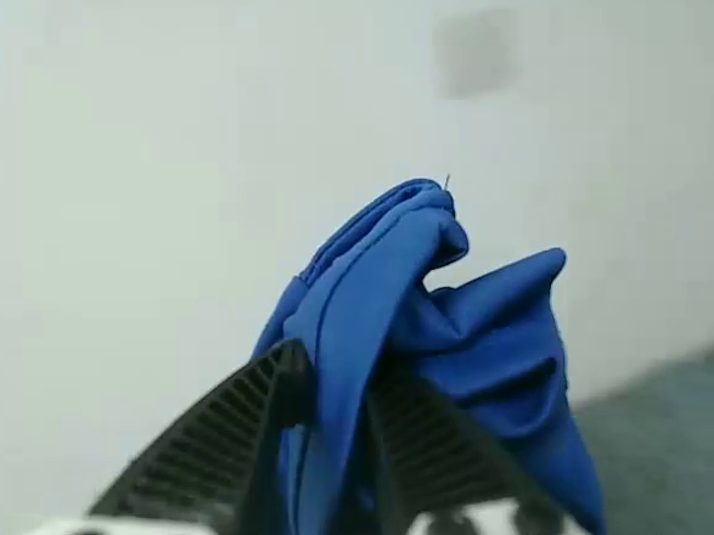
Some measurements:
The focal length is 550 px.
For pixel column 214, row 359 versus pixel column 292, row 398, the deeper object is pixel column 214, row 359.
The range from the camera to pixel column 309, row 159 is 439 mm.
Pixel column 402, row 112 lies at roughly 444 mm from the camera.
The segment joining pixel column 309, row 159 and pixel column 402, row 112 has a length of 84 mm.
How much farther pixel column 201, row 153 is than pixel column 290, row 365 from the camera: 303 mm.
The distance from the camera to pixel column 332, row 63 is 423 mm.
